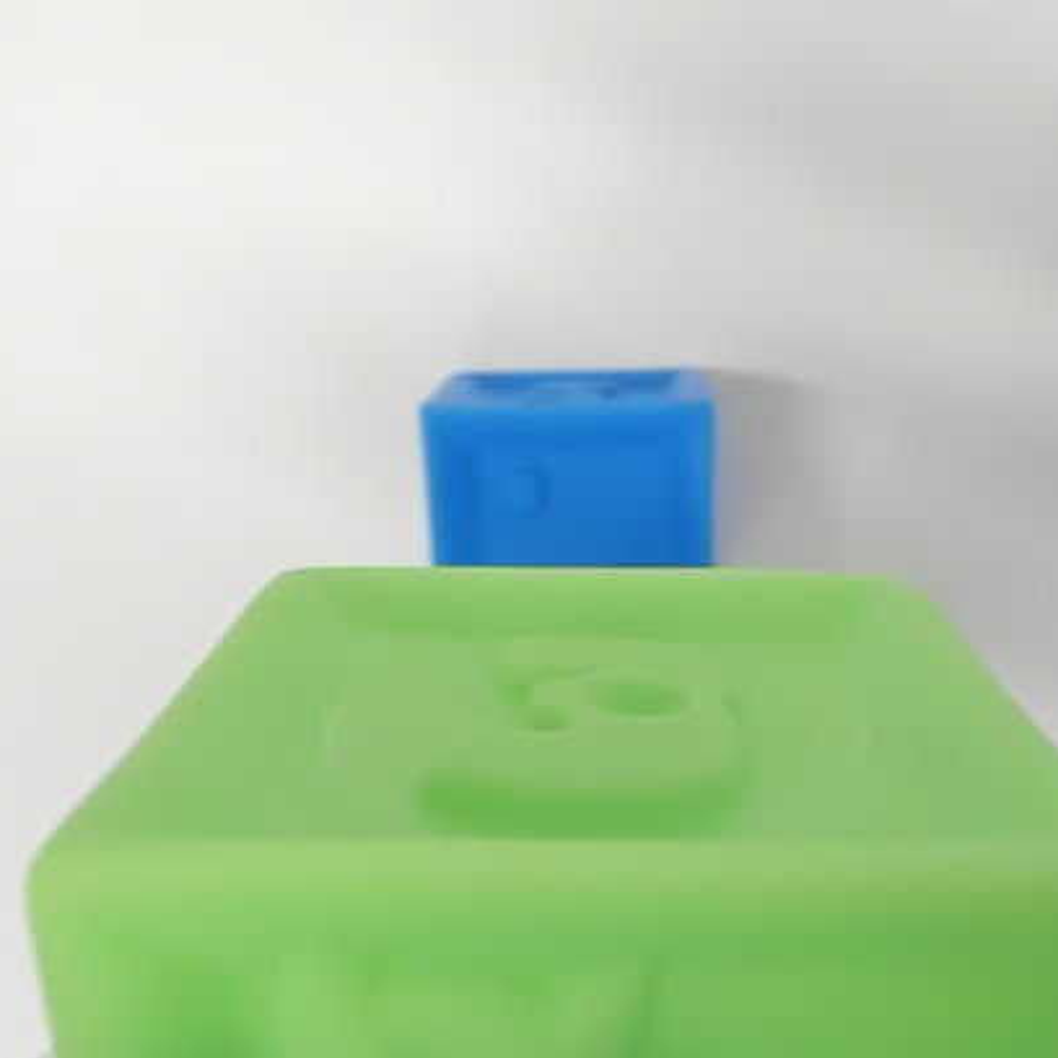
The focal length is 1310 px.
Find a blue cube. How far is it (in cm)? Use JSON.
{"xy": [558, 468], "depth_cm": 24.5}
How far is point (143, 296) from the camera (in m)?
0.285
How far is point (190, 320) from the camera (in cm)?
28.6
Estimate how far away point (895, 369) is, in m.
0.286
